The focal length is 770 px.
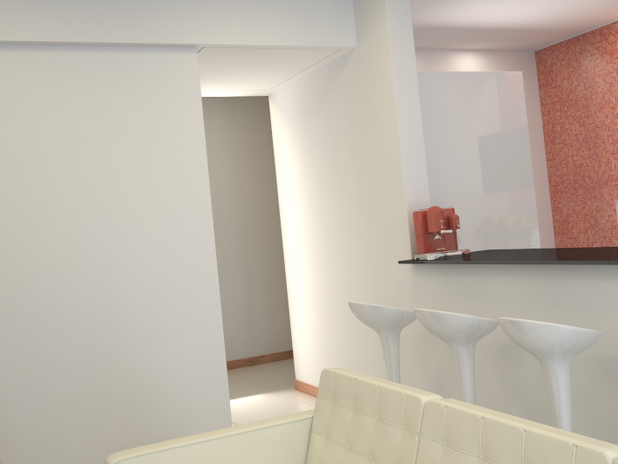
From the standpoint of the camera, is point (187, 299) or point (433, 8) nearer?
point (187, 299)

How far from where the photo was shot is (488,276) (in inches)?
172

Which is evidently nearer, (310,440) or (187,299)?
(310,440)

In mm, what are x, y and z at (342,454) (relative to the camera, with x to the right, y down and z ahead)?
(125, 805, 2823)

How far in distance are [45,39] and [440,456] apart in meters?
3.63

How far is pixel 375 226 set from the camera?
219 inches

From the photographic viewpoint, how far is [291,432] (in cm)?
307

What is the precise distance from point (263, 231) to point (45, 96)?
4398mm

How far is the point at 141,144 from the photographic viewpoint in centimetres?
501

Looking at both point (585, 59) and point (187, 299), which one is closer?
point (187, 299)

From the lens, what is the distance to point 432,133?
5.43 metres

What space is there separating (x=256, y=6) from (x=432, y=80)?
1339 mm

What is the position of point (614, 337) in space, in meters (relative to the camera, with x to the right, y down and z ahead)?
(1.41, 0.49, 3.52)

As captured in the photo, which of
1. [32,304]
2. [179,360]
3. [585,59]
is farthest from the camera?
[585,59]

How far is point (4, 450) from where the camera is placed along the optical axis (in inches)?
183

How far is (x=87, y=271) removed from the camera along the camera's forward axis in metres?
4.86

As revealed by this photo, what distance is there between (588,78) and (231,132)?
3944mm

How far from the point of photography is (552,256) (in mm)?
3972

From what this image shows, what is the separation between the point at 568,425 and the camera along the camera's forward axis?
3.36 m

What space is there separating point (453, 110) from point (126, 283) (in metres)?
2.56

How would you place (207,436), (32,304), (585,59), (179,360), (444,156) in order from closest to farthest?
1. (207,436)
2. (32,304)
3. (179,360)
4. (444,156)
5. (585,59)

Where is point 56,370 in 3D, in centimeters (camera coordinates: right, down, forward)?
(-151, 83, 477)

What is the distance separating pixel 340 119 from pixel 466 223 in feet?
4.16
